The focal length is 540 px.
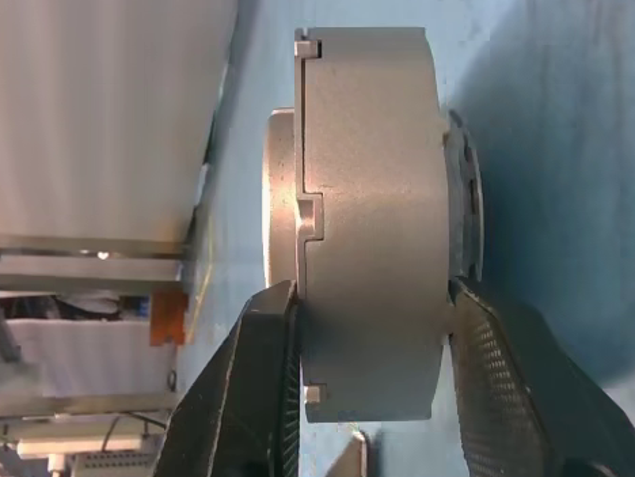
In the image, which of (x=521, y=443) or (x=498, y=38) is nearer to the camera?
(x=521, y=443)

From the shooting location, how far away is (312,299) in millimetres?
93

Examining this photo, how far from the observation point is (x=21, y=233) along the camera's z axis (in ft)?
3.273

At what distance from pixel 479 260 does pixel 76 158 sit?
0.900m

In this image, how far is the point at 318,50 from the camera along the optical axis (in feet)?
0.345

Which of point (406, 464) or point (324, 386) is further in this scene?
point (406, 464)

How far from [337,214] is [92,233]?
41.63 inches

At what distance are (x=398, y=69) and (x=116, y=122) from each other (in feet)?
2.727

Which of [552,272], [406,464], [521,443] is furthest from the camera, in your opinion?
[406,464]

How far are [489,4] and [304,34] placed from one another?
0.242ft

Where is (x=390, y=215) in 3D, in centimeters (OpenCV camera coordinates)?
(1.2, -0.4, 9.2)

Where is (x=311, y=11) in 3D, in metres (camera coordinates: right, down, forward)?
(-0.004, -0.142, 0.335)

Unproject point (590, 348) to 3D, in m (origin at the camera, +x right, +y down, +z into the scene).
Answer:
(0.058, 0.023, 0.114)

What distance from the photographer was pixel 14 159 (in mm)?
859

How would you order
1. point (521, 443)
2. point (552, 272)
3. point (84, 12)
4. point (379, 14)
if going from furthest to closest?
point (84, 12) → point (379, 14) → point (552, 272) → point (521, 443)

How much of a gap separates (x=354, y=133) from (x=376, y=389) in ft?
0.155

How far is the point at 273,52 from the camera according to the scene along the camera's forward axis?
45.4 centimetres

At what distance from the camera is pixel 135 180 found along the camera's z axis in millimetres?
959

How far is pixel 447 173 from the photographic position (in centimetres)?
9.4

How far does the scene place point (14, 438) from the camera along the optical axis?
0.876m

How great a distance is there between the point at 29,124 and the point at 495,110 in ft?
2.751

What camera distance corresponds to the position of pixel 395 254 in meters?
0.092

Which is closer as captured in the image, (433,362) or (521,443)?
(521,443)
